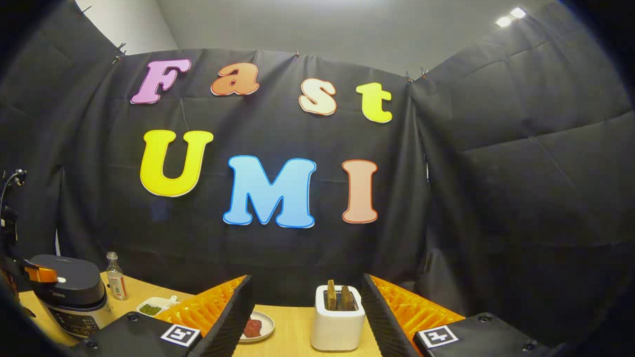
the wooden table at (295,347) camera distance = 43.6 cm
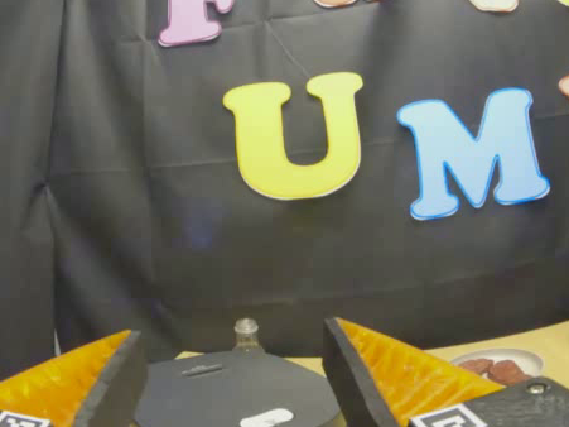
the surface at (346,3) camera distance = 99.7 cm
